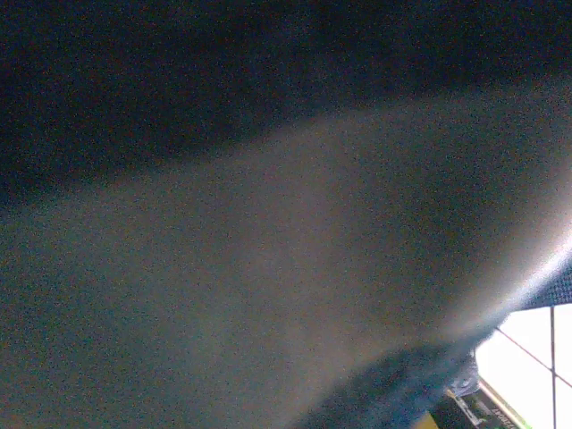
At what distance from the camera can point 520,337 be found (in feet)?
1.02

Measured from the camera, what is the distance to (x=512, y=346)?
32.9cm

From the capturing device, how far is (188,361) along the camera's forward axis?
4.2 cm
